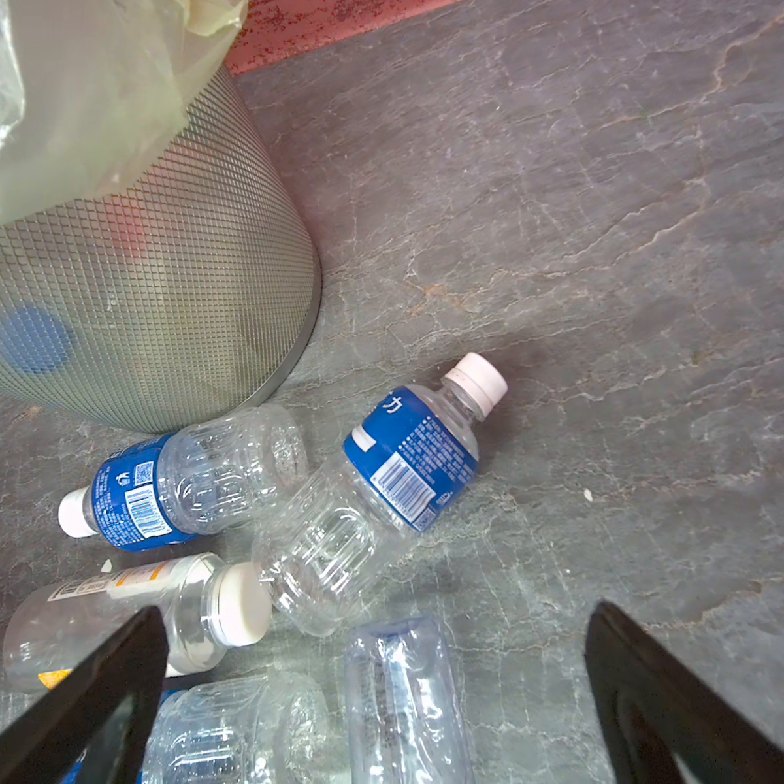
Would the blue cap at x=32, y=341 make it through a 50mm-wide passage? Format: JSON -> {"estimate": true}
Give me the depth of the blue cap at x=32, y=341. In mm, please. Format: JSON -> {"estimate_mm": 207}
